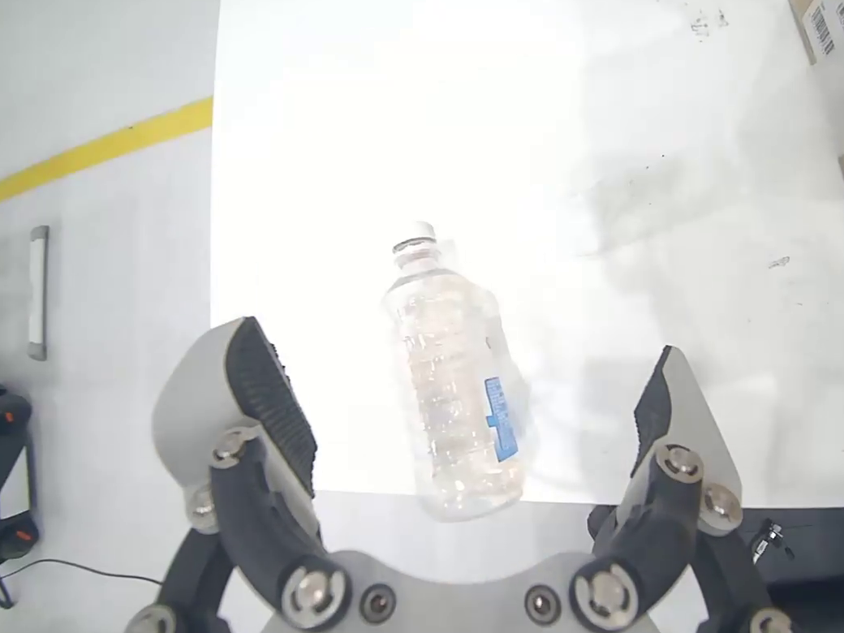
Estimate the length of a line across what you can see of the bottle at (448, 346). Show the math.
Real size ≈ 17.7 cm
Edges: (426, 223), (478, 515)
Apparent size = √((478 - 426)² + (515 - 223)²) = 297 px
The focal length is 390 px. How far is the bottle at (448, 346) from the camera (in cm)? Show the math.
Distance = focal length × real size / apparent size = 390 × 17.7 / 297 = 23.2 cm
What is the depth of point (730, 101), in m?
0.242
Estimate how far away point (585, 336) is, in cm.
26.1
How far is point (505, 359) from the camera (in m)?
0.274
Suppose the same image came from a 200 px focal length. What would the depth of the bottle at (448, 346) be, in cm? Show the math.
Distance = focal length × real size / apparent size = 200 × 17.7 / 297 = 11.9 cm
